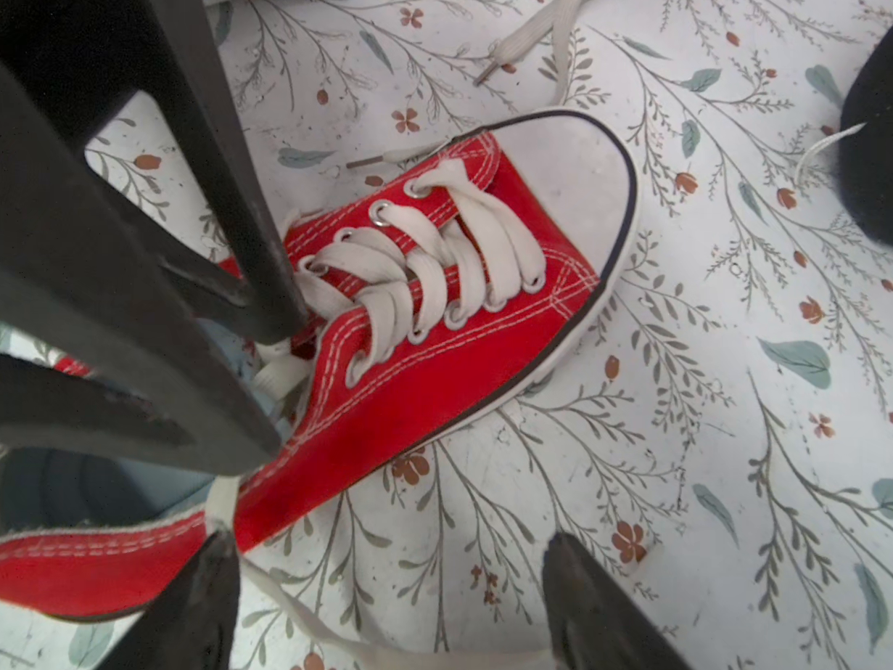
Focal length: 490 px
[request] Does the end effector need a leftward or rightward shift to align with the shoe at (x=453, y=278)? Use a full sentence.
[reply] The shoe at (x=453, y=278) is positioned to the gripper's right.
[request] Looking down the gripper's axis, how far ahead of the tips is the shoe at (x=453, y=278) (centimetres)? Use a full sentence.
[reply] Moving straight along its axis, the tool tip reaches the level of the shoe at (x=453, y=278) after 7.6 centimeters.
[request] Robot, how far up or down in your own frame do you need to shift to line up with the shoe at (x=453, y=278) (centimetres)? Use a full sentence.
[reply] On the wrist cam picture, the shoe at (x=453, y=278) is away from where the fingers aim, vertically, by 2.1 centimeters up.
